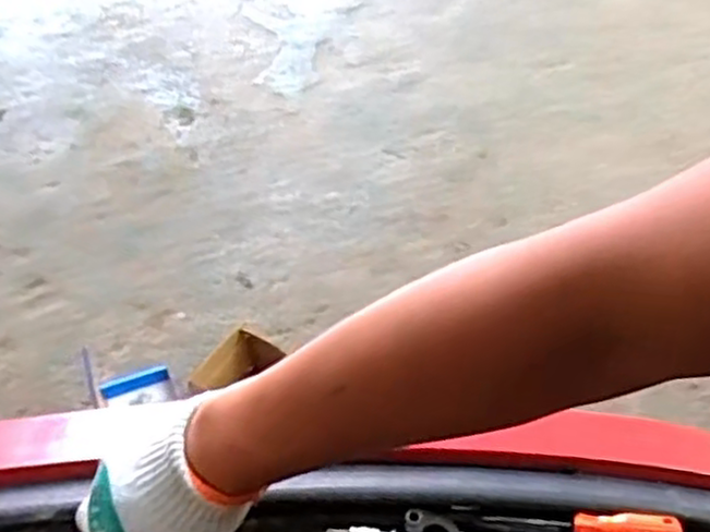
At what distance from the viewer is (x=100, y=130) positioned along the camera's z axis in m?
1.70

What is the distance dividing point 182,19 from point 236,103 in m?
0.28

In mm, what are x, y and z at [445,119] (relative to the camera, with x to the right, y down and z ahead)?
(203, -323, 1719)

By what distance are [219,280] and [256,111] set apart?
43.1 centimetres

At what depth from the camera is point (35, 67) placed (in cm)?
180.2

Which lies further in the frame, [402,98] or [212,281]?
[402,98]

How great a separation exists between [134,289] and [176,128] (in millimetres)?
395

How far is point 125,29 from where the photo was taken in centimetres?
184.8

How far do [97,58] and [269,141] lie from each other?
45.4cm

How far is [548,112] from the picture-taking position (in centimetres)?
175.6

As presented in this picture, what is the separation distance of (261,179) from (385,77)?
0.38 metres

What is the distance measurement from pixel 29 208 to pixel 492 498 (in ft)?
4.27

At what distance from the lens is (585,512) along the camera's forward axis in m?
0.56

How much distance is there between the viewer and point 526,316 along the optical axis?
12.40 inches

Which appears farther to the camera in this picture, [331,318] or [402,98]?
[402,98]

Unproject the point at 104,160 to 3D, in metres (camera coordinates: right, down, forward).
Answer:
(-0.507, -0.214, 1.658)

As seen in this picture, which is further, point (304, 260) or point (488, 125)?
point (488, 125)

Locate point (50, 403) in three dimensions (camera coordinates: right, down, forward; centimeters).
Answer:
(-51.5, 23.7, 138.0)

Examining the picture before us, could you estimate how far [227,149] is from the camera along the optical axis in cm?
166.4

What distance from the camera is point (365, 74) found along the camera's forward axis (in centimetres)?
178.2

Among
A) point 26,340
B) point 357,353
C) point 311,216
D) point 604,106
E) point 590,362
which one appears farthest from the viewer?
point 604,106

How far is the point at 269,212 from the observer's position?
5.250ft

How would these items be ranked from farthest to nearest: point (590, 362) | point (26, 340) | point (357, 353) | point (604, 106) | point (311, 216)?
point (604, 106), point (311, 216), point (26, 340), point (357, 353), point (590, 362)
